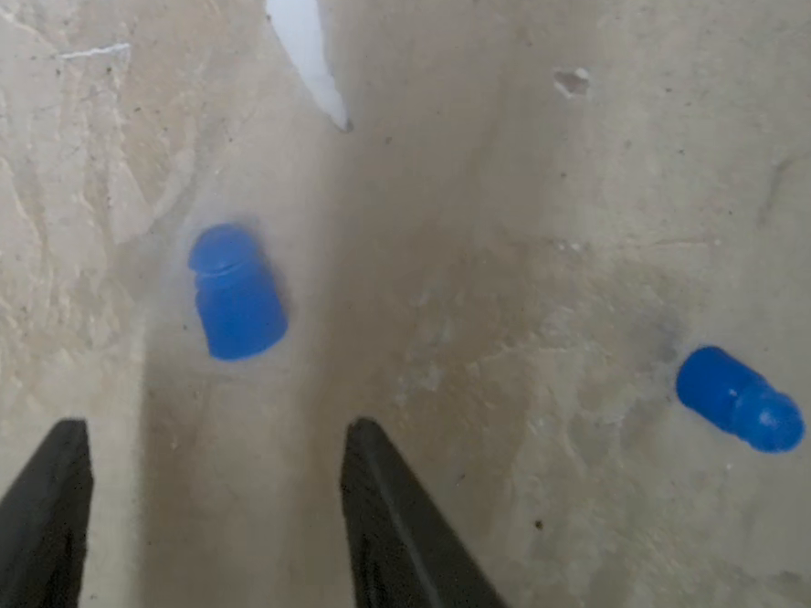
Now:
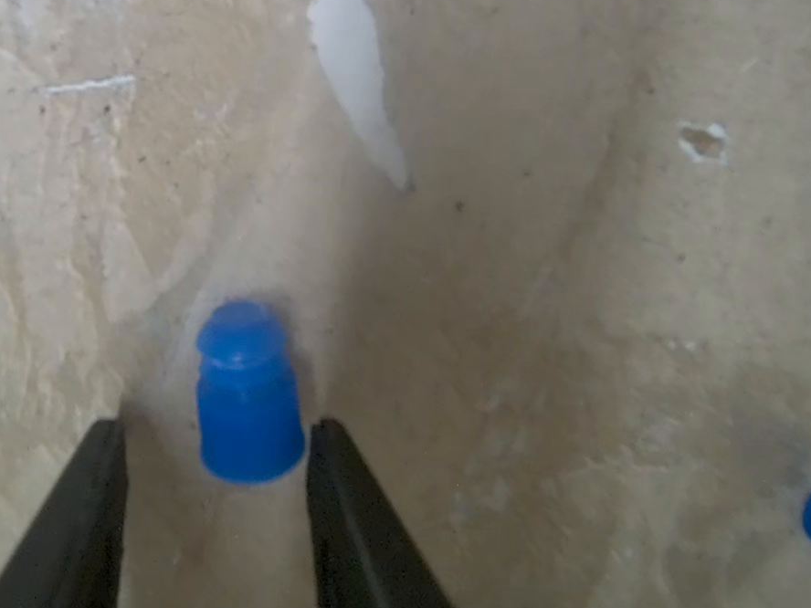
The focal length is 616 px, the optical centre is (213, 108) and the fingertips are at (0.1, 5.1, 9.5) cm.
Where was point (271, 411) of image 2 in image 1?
[247, 300]
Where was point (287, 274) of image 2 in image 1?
[255, 199]
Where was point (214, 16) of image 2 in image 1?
out of view
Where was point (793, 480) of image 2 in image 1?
[666, 356]
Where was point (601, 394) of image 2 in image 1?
[509, 289]
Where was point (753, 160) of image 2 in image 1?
[613, 95]
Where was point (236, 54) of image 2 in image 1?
[208, 23]
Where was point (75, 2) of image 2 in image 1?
out of view
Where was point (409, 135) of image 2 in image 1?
[346, 84]
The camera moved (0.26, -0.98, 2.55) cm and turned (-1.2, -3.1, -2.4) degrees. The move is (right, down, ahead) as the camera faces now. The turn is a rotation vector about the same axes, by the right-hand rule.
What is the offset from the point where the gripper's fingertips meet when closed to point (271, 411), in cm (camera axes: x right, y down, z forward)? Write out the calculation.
Same point in image 1: (247, 300)
Lens distortion: small
With the camera's turn undone = (247, 300) rotated by (1.2, 3.1, 2.4) degrees = (272, 289)
Disparity in y = 289 - 411 = -122 px
Pixels from centre = 289 - 108 = 181 px
Depth = (focal length · move down - pixels from centre · move ahead) / disparity = (616 · (-0.98) - 181 · 2.55) / (-122) = (-603.68 - 461.55) / (-122) = -1065.23 / (-122) = 8.7 cm
Right of the camera ≈ 0.8 cm
Down from the camera ≈ 4.0 cm
Offset = (right, down, depth) - fingertips = (0.8, 4.0, 8.7) - (0.1, 5.1, 9.5) = (0.7, -1.1, -0.8) cm
Would closing now pinch that exact spot? maybe
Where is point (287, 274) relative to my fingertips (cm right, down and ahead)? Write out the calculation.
Same point in image 1: (255, 199)
Lens distortion: small
With the camera's turn undone = (255, 199) rotated by (1.2, 3.1, 2.4) degrees = (285, 189)
Disparity in y = 189 - 274 = -85 px
Pixels from centre = 189 - 108 = 81 px
Depth = (focal length · move down - pixels from centre · move ahead) / disparity = (616 · (-0.98) - 81 · 2.55) / (-85) = (-603.68 - 206.55) / (-85) = -810.23 / (-85) = 9.5 cm
Right of the camera ≈ 1.1 cm
Down from the camera ≈ 2.4 cm
Offset = (right, down, depth) - fingertips = (1.1, 2.4, 9.5) - (0.1, 5.1, 9.5) = (1.0, -2.7, 0.0) cm
Would closing now pinch that exact spot? no
